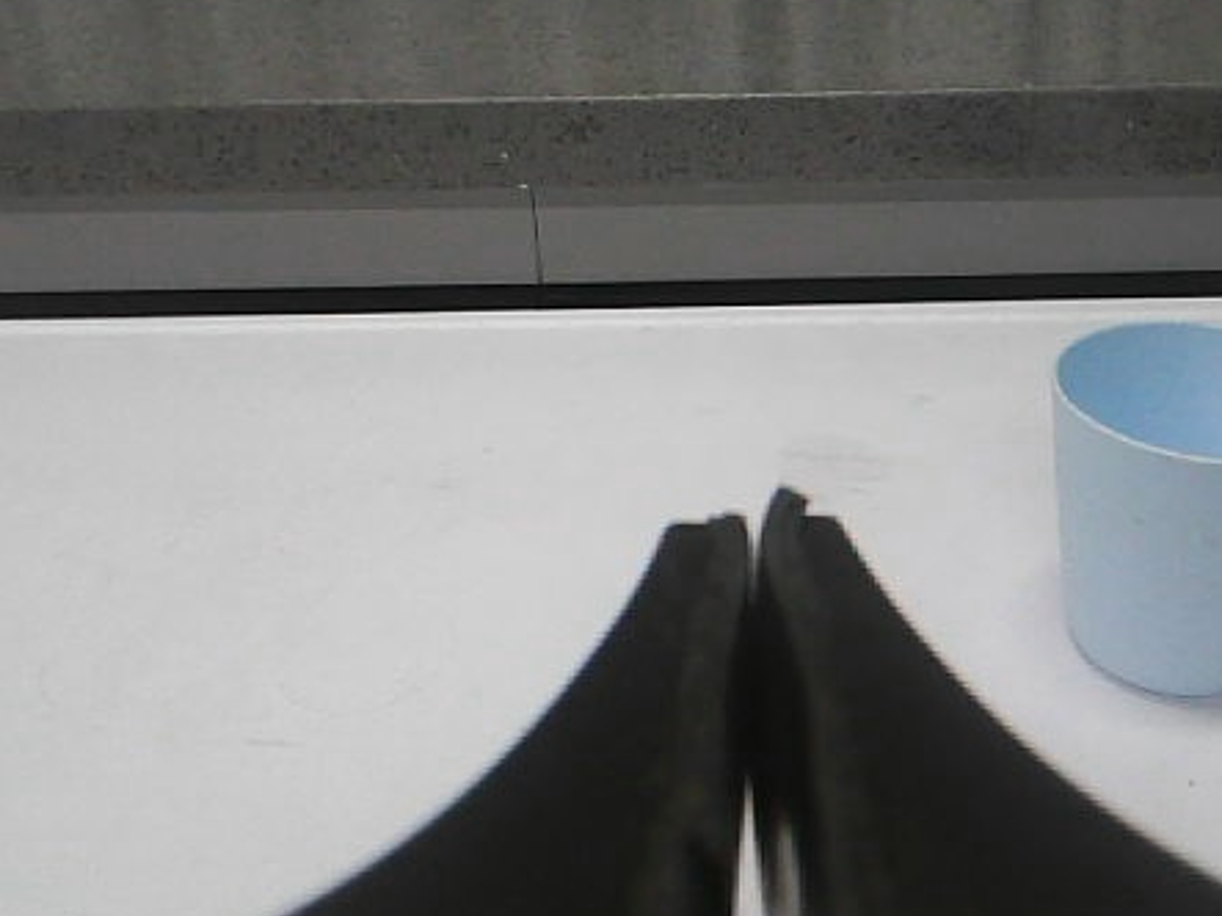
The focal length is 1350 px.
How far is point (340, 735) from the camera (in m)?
0.361
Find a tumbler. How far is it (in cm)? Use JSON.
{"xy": [1195, 500], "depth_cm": 33.3}
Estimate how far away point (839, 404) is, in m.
0.513
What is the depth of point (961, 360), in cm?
54.5
